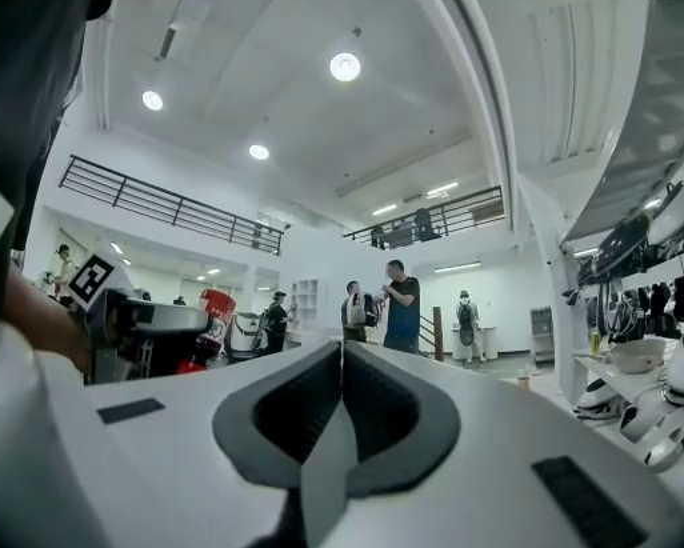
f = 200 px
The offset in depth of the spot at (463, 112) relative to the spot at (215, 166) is -161 cm.
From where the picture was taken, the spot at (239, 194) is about 551 cm away.
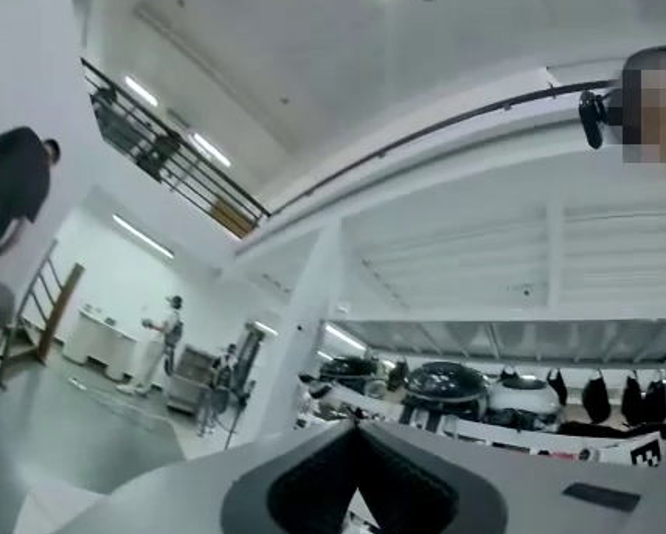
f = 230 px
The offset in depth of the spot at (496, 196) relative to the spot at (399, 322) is 16 cm.
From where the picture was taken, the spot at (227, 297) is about 471 cm away.
